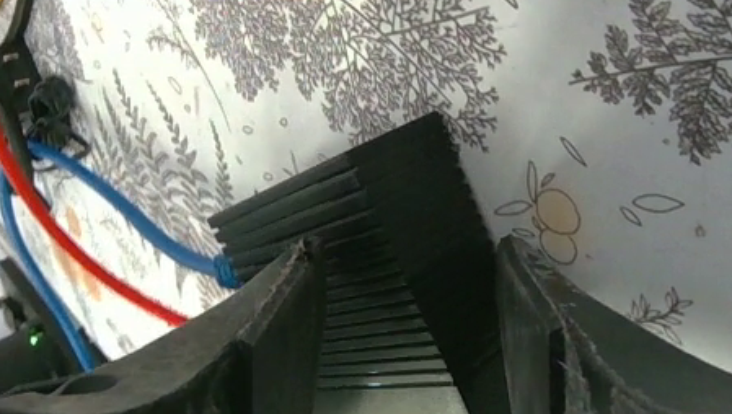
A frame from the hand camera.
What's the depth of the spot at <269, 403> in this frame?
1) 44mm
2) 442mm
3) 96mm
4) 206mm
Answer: 3
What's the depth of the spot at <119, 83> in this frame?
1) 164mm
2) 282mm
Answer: 2
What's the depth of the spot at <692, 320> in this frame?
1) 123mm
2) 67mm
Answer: 1
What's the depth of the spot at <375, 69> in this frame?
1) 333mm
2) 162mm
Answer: 2
